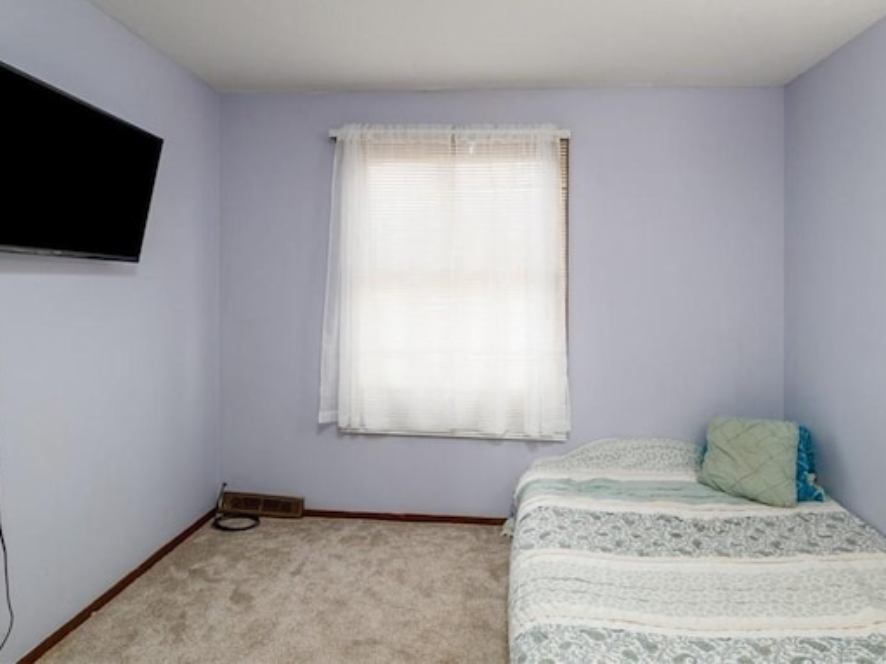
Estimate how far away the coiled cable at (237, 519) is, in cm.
336.7
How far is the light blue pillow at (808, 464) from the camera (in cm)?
272.6
